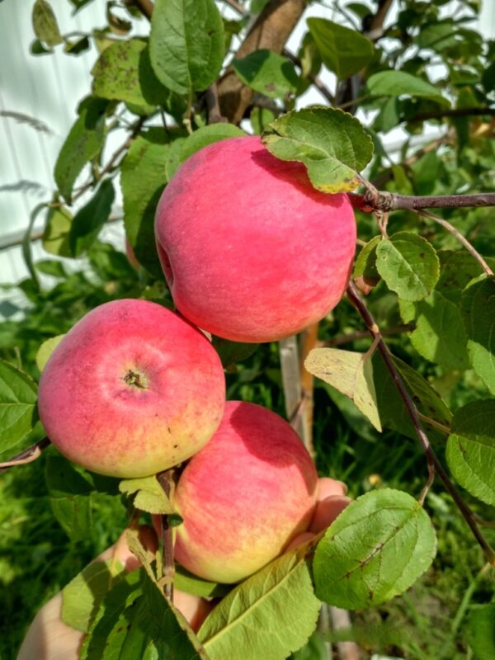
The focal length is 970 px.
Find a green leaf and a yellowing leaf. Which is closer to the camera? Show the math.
Green leaf: pixel (143, 194), depth ~ 44.0 cm
Yellowing leaf: pixel (347, 377), depth ~ 36.8 cm
Comparison: 36.8 < 44.0
Answer: yellowing leaf
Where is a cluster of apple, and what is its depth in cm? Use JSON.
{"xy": [177, 374], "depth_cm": 37.6}
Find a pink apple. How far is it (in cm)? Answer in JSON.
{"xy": [252, 243], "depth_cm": 35.5}
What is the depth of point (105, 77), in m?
0.452
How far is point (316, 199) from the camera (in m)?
0.360
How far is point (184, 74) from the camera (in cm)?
43.8
